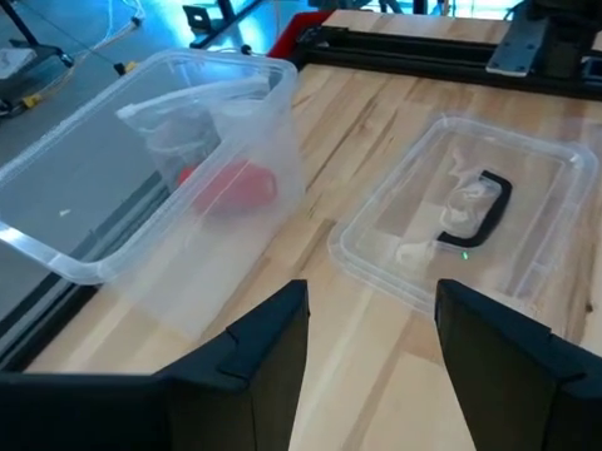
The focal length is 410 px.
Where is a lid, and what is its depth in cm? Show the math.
Location: (464, 219)
Opposite edges: (390, 173), (556, 256)
Apparent span = sqrt((556 - 390)^2 + (256 - 173)^2) = 186 px
Physical span ≈ 19.1 cm
Distance = focal length * physical span / apparent span = 410 * 19.1 / 186 = 42.1 cm
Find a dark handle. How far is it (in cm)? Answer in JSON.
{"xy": [494, 213], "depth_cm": 40.6}
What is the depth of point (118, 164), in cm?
42.0
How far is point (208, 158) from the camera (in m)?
0.30
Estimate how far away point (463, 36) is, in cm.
61.2
